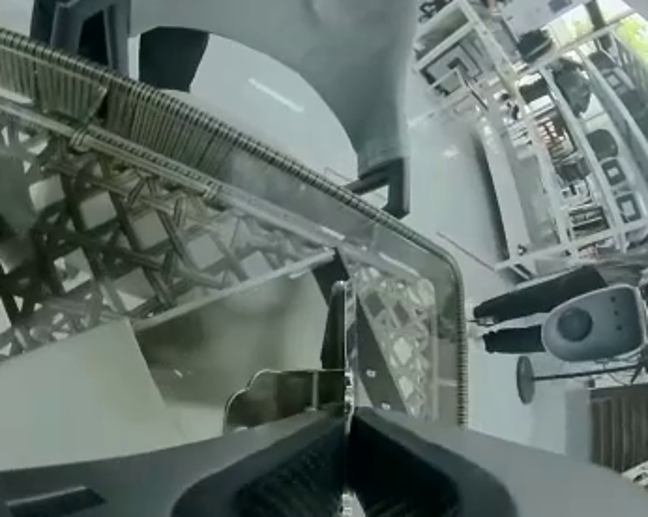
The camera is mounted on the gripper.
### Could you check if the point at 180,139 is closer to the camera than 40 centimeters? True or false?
true

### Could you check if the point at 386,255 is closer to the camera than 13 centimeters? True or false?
false

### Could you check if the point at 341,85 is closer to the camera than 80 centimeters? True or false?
true

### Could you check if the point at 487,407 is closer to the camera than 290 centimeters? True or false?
true

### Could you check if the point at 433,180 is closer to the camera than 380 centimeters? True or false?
true

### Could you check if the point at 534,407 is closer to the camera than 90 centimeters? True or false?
false

